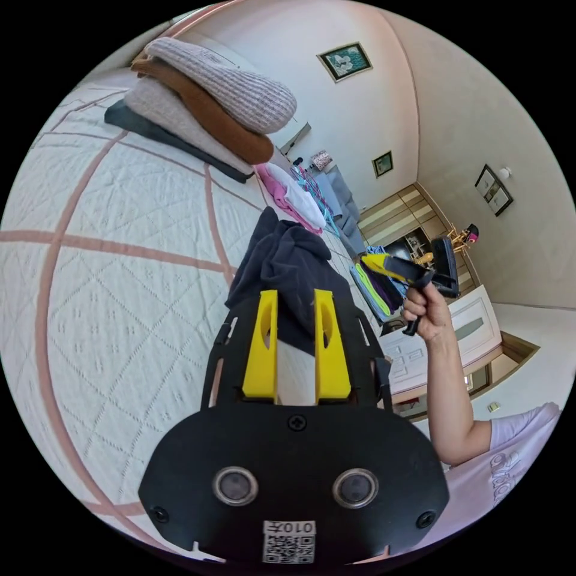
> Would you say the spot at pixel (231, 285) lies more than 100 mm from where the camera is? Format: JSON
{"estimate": true}
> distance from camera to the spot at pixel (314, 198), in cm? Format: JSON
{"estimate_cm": 112.8}
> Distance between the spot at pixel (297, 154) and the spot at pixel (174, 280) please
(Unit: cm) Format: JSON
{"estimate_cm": 320.4}
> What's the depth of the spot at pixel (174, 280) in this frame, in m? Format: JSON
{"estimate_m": 0.171}
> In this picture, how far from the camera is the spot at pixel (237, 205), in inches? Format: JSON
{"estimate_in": 14.1}
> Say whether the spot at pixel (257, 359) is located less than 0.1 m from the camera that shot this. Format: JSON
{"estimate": true}
